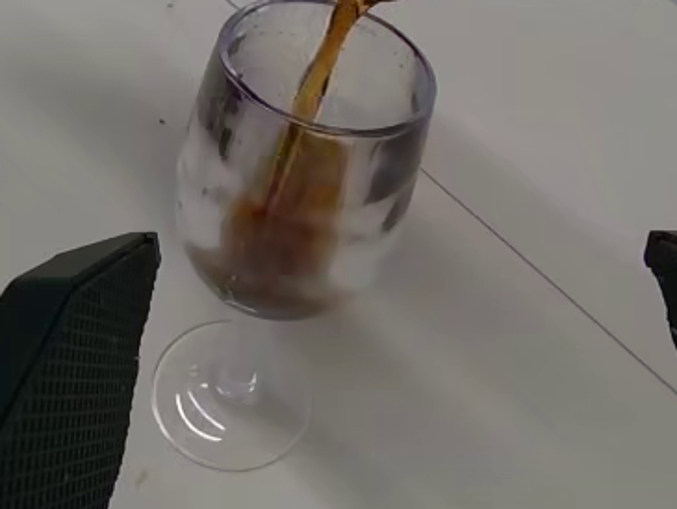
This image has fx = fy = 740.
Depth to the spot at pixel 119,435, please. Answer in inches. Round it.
Around 3 in.
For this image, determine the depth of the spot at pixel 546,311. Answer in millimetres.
Depth: 387 mm.
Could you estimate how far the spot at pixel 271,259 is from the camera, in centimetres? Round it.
Looks like 22 cm.
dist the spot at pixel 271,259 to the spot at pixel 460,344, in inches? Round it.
approx 7 in
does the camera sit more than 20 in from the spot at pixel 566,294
No.
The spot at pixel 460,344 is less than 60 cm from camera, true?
Yes.
